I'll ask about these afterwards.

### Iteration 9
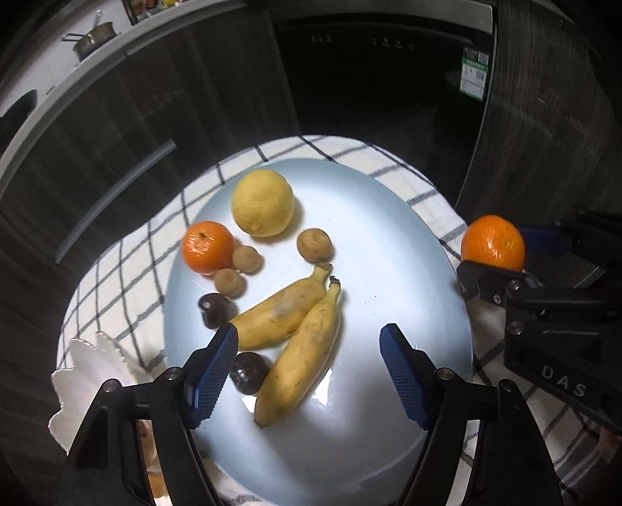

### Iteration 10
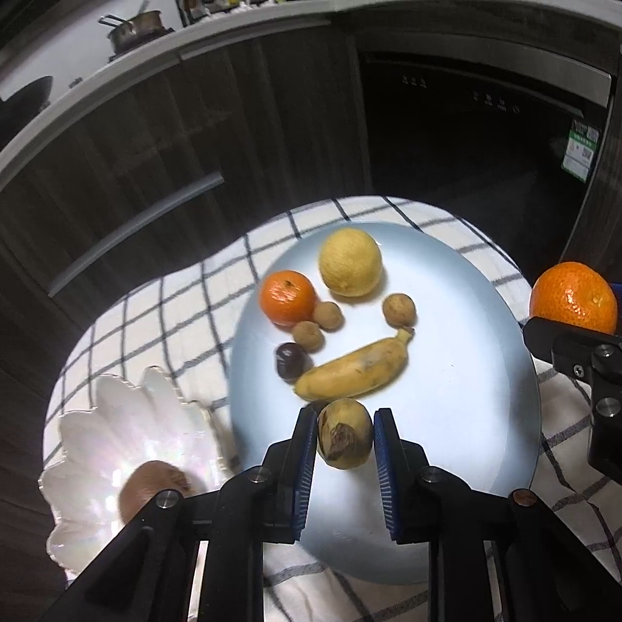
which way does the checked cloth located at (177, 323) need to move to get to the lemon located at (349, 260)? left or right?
Right.
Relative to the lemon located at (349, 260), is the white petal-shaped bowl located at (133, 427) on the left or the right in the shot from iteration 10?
Left.
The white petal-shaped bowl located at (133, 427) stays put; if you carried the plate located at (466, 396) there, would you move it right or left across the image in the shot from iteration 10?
Left.
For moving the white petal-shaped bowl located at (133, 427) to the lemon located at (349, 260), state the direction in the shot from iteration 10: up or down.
Up.
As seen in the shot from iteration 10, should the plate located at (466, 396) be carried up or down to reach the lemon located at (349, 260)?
Up.
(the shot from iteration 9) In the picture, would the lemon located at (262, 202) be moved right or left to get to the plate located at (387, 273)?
Right.
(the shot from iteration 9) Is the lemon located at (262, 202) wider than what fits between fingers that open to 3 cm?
Yes.
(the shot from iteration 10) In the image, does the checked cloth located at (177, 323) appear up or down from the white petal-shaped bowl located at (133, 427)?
Up.
